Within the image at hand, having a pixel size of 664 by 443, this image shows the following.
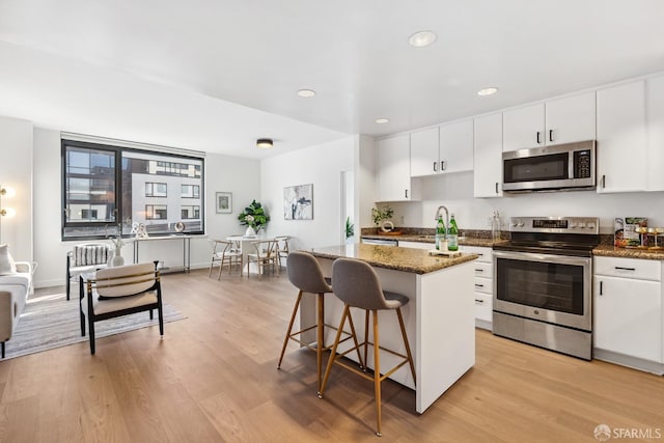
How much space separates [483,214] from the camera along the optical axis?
3842 mm

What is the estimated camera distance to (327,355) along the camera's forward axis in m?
2.65

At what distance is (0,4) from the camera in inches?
69.1

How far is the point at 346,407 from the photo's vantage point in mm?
1964

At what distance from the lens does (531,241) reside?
3385 millimetres

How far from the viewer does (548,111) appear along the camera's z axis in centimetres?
310

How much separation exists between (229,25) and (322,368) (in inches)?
98.4

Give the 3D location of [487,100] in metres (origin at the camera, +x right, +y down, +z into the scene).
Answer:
(1.57, -1.23, 3.17)

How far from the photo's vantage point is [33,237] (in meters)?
4.94

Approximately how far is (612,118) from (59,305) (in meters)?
6.50

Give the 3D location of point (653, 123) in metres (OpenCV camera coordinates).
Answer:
(2.67, -0.81, 2.60)

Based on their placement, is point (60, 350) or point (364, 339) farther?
point (60, 350)

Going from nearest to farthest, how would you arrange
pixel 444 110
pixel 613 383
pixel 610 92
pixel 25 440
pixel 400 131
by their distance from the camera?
pixel 25 440 < pixel 613 383 < pixel 610 92 < pixel 444 110 < pixel 400 131

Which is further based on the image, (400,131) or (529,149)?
(400,131)

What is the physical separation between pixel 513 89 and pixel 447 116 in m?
0.85

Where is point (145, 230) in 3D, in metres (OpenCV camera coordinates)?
(-3.67, 0.18, 6.16)

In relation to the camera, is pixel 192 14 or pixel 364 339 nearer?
pixel 192 14

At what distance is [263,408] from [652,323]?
290 cm

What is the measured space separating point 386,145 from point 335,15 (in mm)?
2830

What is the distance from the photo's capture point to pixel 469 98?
3.12 m

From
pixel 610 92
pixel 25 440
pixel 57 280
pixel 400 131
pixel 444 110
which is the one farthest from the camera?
pixel 57 280

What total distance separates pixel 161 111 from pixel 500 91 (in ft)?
13.2

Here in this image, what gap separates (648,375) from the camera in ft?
7.73
